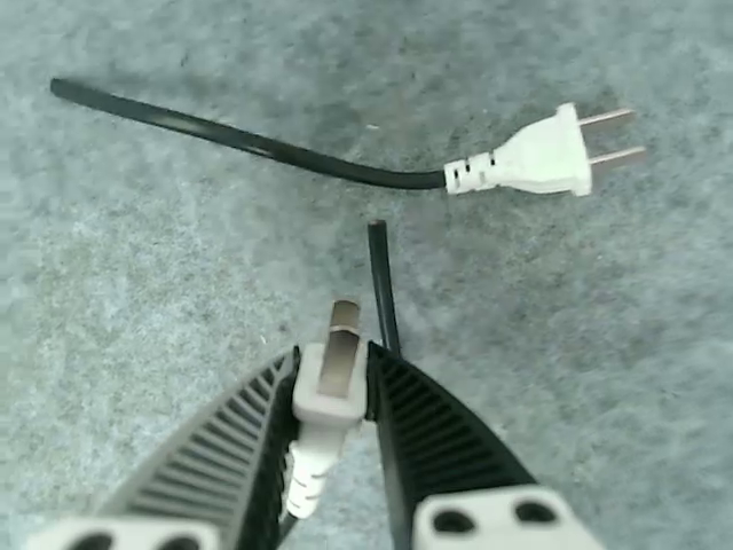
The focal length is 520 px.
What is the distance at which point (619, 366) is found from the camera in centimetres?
16.5

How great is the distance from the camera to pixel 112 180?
167mm

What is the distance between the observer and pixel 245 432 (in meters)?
0.10

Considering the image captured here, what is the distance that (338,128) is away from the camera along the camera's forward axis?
157 millimetres

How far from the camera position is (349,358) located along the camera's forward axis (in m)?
0.11

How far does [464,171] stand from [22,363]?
0.17 metres

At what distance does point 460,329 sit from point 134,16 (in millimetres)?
139

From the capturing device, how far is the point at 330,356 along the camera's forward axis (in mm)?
111

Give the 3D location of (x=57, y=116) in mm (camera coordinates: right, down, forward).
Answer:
(-97, -51, 164)

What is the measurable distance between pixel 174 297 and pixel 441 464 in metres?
0.12

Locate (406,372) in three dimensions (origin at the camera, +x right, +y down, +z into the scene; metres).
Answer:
(0.009, 0.021, 0.113)

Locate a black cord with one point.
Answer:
(380, 288)

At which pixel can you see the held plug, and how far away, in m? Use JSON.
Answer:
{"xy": [330, 395], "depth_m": 0.109}

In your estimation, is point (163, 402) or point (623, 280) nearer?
point (623, 280)

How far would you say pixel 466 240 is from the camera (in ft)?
0.53

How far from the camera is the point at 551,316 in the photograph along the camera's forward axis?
0.16m

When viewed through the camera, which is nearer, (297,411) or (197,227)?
(297,411)

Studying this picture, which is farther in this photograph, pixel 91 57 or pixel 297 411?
pixel 91 57
